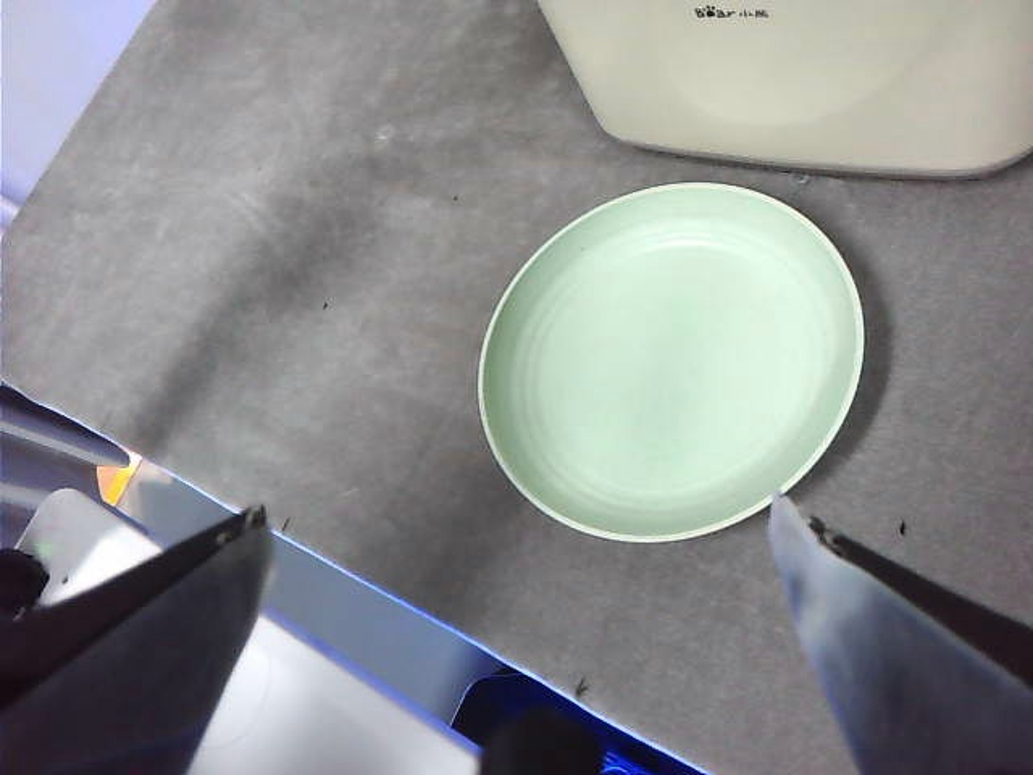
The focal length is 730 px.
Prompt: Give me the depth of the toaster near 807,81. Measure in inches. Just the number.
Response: 12.7

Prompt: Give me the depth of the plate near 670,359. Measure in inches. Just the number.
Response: 15.1

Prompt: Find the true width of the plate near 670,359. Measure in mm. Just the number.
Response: 195

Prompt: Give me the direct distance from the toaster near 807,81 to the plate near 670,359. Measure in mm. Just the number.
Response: 143

